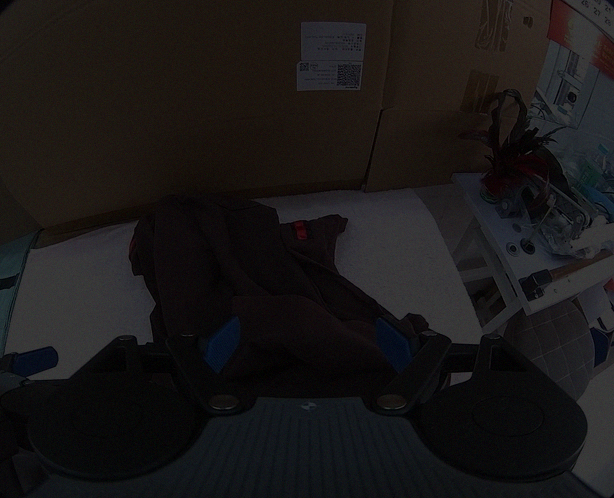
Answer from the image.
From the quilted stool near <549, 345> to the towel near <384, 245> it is 457 mm.
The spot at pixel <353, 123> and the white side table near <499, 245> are 267 mm apart.
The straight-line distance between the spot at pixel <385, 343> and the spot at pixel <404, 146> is 306 mm.
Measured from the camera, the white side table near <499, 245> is 352 mm away.
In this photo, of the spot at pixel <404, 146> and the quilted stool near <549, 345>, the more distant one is the quilted stool near <549, 345>.
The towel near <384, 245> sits 366 mm from the camera.
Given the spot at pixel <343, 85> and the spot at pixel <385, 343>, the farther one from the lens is the spot at pixel <343, 85>.
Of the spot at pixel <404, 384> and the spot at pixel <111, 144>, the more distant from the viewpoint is the spot at pixel <111, 144>.
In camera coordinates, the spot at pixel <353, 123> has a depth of 308 mm.
